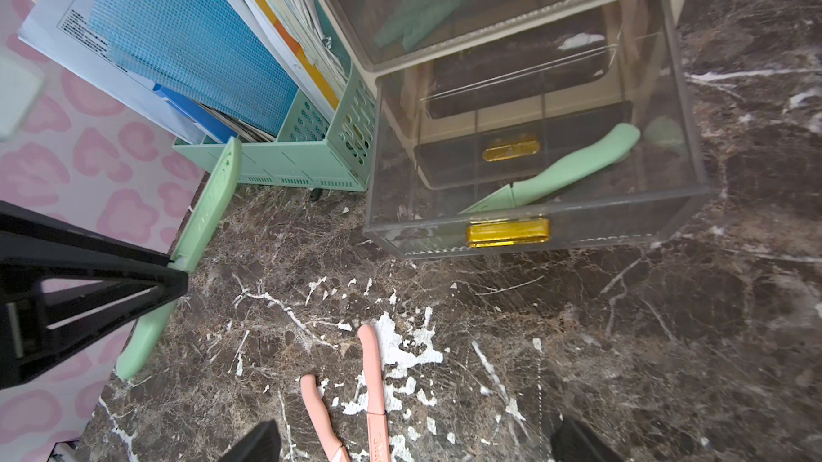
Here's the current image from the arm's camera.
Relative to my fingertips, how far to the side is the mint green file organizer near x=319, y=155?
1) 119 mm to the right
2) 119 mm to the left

2

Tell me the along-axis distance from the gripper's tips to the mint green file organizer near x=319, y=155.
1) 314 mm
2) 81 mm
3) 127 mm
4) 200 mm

1

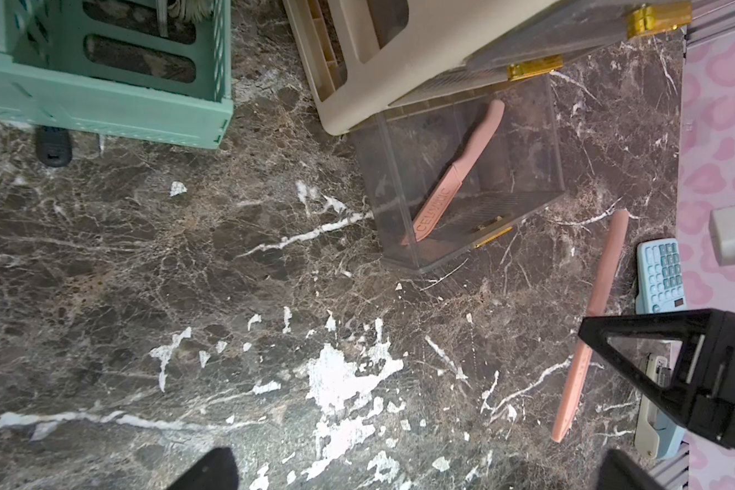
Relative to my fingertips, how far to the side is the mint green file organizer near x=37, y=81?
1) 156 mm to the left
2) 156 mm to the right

1

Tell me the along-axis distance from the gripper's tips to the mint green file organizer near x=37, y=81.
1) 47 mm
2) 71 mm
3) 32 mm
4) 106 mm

4

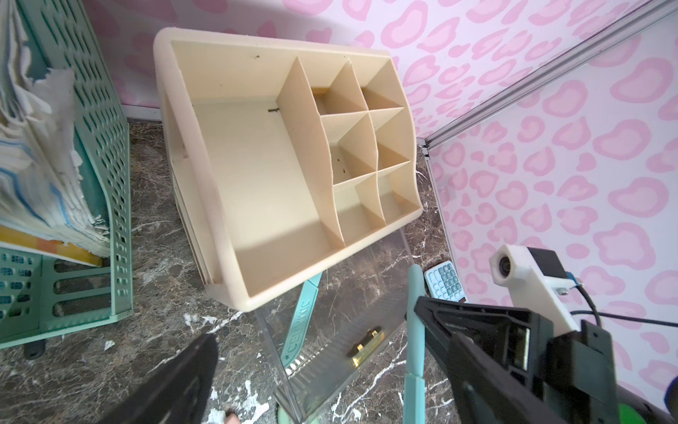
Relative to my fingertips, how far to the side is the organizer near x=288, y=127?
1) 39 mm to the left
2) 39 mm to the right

1

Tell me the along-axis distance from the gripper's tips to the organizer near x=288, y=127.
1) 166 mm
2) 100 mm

1

